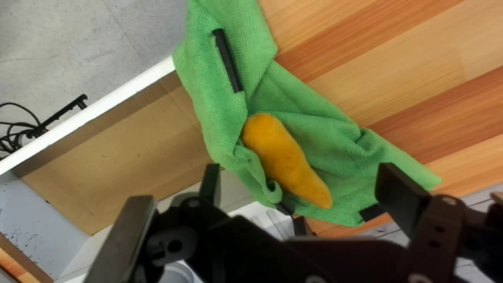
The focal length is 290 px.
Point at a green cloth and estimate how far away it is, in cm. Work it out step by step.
Location: (344, 149)
Edge pixels: (185, 32), (365, 207)
Span in the image = sqrt((365 - 185)**2 + (207 - 32)**2) = 251 px
Real span ~ 22.0 cm
Depth = focal length * real span / span in the image = 290 * 22.0 / 251 = 25.4 cm
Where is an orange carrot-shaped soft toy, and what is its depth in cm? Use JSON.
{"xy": [266, 138], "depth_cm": 22.2}
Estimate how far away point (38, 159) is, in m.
0.386
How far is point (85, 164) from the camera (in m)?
0.393
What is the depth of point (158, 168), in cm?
40.0
